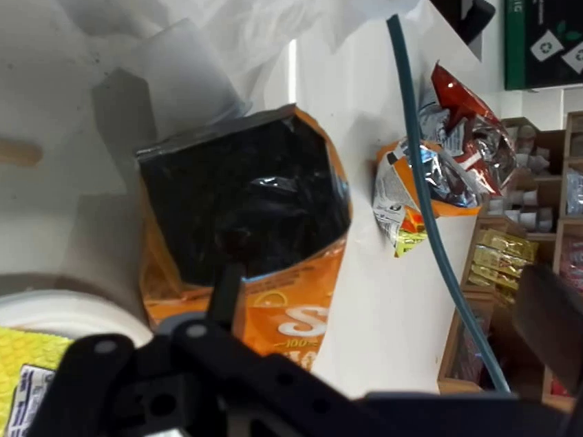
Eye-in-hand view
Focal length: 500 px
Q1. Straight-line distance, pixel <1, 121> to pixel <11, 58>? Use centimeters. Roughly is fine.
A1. About 2 cm

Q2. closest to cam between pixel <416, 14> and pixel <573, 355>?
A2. Pixel <573, 355>

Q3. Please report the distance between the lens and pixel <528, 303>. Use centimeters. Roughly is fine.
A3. About 15 cm

